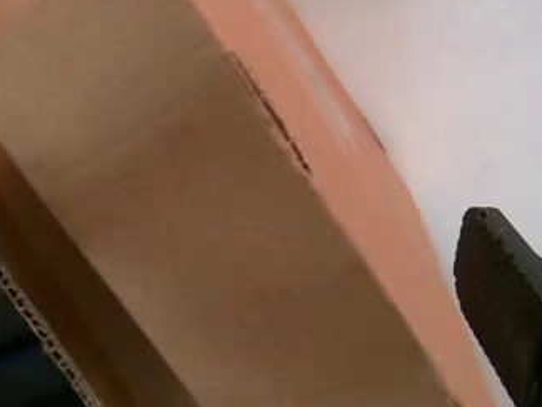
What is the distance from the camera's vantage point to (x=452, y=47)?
1.300ft

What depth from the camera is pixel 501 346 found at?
0.15 meters

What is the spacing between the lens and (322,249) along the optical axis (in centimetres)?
16.1

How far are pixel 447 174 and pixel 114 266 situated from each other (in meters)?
0.30

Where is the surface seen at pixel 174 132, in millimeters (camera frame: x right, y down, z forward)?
(-21, -15, 154)

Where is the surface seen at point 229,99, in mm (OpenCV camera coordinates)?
(-9, -22, 150)

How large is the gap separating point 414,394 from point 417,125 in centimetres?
26.2

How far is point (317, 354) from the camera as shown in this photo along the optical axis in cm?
17.1

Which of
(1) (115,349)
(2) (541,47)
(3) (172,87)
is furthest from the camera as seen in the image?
(2) (541,47)

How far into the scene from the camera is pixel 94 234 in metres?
0.17

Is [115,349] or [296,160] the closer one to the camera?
[296,160]

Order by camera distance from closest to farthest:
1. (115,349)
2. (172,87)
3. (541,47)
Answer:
(172,87) < (115,349) < (541,47)

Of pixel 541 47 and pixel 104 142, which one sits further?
pixel 541 47

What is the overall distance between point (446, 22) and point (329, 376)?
26.6 cm

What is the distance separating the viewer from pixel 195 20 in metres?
0.14

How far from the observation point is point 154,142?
0.508ft

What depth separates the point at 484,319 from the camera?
155mm

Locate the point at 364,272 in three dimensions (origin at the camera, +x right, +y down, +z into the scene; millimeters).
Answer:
(20, 15, 163)

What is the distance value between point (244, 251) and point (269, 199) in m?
0.01

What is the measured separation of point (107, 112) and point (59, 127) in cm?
1.2

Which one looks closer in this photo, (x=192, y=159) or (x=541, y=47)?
(x=192, y=159)

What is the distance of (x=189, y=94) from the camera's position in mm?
150

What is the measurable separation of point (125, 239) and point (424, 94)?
0.910 feet
